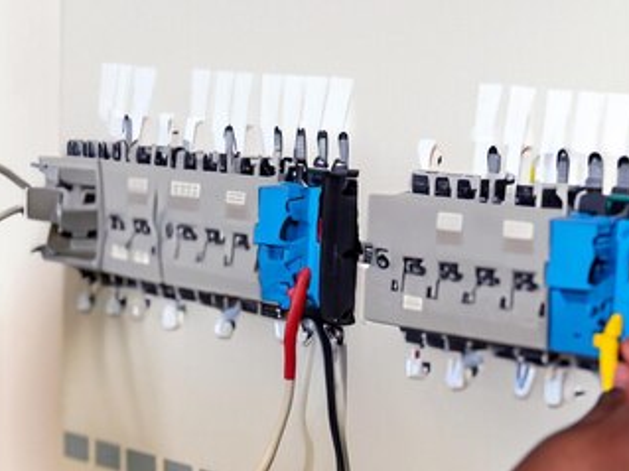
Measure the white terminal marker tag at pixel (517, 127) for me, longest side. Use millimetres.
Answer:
54 millimetres
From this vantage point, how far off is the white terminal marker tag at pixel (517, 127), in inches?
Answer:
56.7 inches
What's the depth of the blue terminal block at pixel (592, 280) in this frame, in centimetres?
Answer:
137.8 centimetres
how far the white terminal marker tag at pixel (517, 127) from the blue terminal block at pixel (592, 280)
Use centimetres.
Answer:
11.9 centimetres
